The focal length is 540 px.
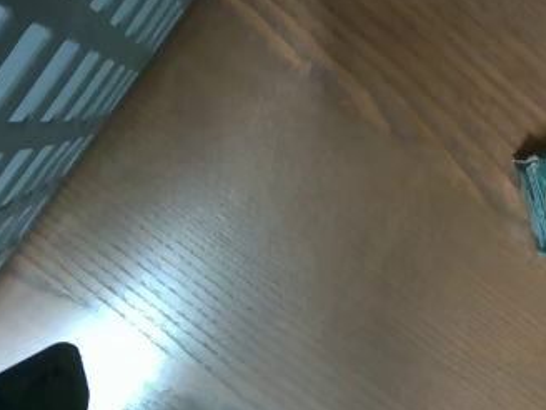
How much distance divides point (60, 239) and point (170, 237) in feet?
0.195

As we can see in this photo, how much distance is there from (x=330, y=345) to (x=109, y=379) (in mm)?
129

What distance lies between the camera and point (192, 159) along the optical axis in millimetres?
315

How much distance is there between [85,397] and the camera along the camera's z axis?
10.6cm

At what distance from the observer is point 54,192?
0.302m

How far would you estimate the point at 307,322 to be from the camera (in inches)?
12.82

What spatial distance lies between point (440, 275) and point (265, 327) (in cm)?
11.0

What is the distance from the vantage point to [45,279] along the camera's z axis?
0.320m

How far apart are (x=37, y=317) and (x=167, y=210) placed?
0.093 meters

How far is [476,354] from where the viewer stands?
0.330 meters

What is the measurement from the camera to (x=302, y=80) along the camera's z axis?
311 millimetres

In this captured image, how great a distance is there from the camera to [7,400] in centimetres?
8.3

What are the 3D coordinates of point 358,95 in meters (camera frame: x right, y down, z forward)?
(0.051, -0.064, 0.312)

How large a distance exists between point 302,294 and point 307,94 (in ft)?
0.386

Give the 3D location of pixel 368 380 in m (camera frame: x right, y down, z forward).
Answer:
(0.059, 0.107, 0.330)

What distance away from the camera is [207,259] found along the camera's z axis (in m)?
0.321

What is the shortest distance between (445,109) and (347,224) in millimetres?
91

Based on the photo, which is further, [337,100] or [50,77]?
[337,100]

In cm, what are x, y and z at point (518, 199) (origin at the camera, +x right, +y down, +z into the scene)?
(15.3, -0.3, 32.0)

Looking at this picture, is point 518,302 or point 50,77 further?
point 518,302
